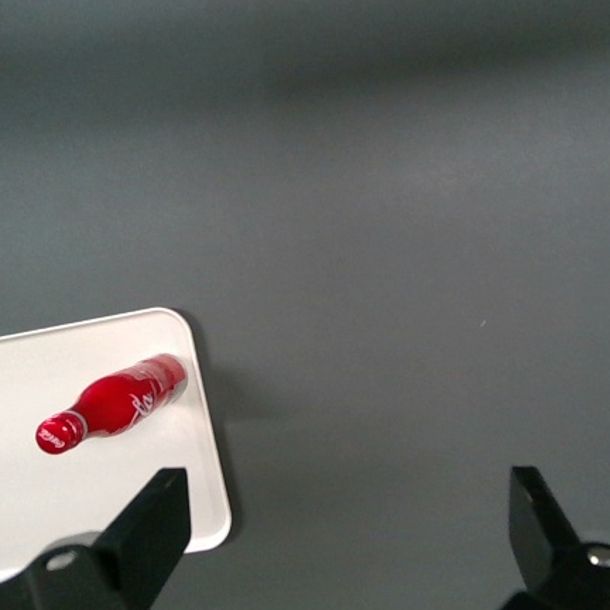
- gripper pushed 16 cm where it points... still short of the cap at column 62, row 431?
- yes
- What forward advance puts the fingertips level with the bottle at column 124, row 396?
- around 30.0 cm
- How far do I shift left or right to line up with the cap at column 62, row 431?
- 22.2 cm to the left
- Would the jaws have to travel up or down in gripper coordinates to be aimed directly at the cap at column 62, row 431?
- down
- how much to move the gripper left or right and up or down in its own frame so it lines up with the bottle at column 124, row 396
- 20.8 cm to the left, then 7.6 cm down
